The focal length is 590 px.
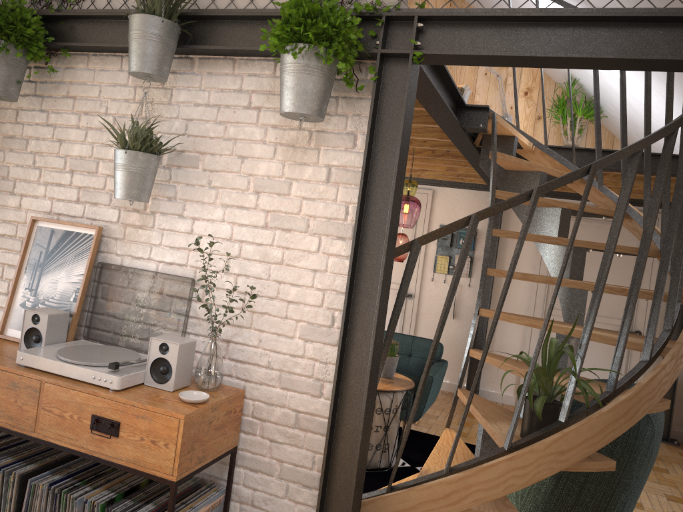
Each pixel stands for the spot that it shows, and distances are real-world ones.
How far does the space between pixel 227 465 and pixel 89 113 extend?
1.74 m

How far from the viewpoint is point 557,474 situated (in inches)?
131

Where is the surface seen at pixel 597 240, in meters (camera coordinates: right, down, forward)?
(2.76, 0.10, 6.39)

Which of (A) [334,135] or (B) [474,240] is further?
(B) [474,240]

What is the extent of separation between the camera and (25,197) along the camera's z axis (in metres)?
2.91

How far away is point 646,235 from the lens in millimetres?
2502

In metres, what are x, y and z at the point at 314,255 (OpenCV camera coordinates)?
(-0.11, 0.10, 2.39)

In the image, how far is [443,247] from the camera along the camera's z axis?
22.8 ft

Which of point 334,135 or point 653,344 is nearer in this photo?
point 334,135

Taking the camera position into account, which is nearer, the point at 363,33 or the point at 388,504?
the point at 363,33

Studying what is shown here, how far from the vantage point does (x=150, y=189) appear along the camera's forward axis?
2.48 meters

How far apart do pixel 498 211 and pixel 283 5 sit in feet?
3.73

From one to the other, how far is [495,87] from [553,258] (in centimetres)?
374

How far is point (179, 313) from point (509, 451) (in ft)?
4.84

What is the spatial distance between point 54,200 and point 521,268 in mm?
5132

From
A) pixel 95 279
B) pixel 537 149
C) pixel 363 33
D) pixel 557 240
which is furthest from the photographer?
pixel 537 149

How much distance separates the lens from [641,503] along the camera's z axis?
4.28 m

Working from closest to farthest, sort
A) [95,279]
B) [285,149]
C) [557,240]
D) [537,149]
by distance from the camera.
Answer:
[285,149]
[95,279]
[557,240]
[537,149]

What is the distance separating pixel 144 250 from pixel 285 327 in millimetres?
770

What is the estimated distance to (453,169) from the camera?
18.5 feet

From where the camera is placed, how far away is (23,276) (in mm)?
2782

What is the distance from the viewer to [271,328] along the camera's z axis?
95.8 inches

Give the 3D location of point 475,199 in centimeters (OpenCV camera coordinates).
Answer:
(155, -36, 685)
